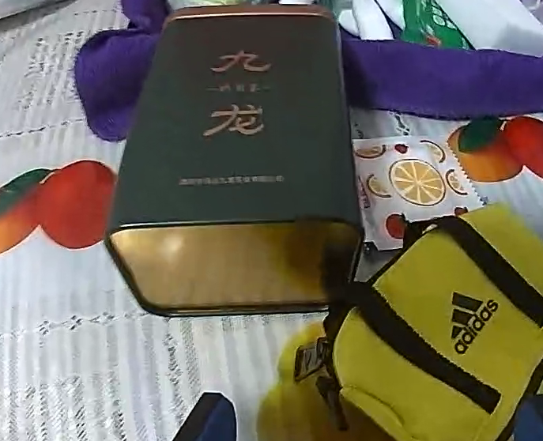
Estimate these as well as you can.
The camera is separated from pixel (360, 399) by 13.3 centimetres.
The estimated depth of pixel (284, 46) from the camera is 18.4 centimetres.
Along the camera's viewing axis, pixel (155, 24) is 23.3 centimetres out.
